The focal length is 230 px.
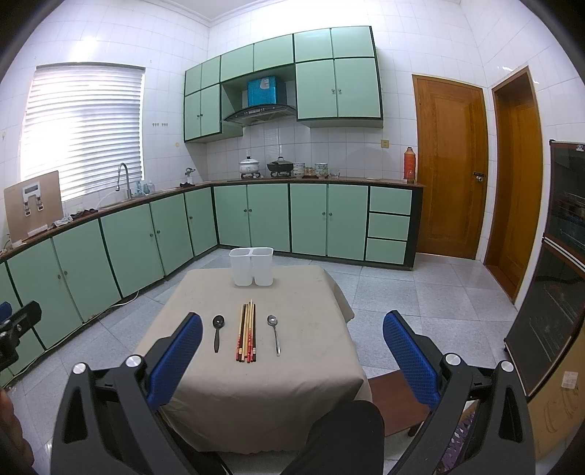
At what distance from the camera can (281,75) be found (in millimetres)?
1906

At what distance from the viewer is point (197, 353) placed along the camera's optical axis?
47.9 cm

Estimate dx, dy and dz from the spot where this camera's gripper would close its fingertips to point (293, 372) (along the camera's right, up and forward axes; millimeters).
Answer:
(1, -235, 306)

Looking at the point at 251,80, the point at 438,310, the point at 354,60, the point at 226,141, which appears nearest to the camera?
the point at 438,310

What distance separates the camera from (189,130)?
92.06 inches

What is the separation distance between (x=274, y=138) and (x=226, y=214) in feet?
3.539

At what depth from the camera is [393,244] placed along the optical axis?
1870 mm

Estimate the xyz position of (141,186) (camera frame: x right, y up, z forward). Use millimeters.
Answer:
(-1639, 677, 1967)

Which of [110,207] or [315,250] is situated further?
[315,250]

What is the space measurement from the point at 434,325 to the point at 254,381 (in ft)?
4.228

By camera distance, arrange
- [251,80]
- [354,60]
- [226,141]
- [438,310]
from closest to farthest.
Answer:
[438,310] < [354,60] < [251,80] < [226,141]

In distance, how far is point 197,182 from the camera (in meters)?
2.793

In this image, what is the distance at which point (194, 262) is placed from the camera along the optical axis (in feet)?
7.328

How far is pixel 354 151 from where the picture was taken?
220.9 cm

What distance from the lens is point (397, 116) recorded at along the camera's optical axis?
187.9 cm

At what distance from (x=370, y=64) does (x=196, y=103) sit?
203.7 centimetres

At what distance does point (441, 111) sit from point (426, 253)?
1630 mm

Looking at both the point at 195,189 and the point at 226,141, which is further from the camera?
the point at 226,141

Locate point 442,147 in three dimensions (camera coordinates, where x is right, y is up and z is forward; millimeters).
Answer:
(1587, 1077, 1811)

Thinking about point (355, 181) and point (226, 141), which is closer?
point (355, 181)

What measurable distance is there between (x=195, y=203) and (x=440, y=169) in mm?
2627

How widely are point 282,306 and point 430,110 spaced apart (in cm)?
244.6

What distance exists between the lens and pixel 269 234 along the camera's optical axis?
231.0cm

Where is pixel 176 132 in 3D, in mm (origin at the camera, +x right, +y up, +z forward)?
(-1469, 1467, 2272)

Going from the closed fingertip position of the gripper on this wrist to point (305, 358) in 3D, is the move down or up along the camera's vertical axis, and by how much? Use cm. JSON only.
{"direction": "down", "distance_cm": 21.8}

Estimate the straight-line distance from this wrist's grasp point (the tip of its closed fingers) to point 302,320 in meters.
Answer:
0.510

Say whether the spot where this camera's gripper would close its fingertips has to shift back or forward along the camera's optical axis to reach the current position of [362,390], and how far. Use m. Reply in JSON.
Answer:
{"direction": "forward", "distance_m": 0.286}
